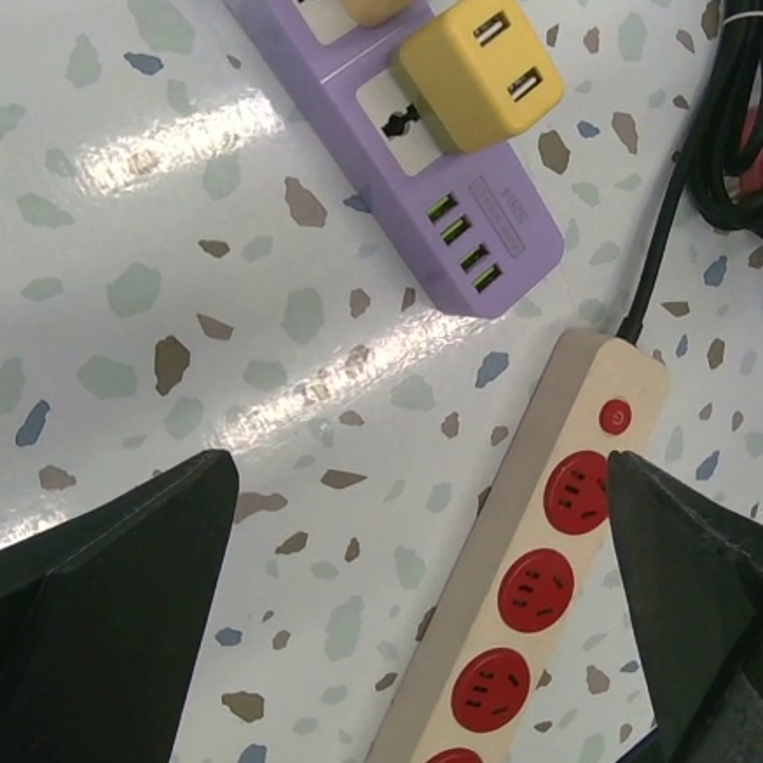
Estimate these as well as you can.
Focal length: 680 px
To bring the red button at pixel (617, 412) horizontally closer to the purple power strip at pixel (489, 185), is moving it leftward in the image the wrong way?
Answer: No
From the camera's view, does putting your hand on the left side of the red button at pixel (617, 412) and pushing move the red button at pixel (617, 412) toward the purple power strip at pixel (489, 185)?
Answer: No
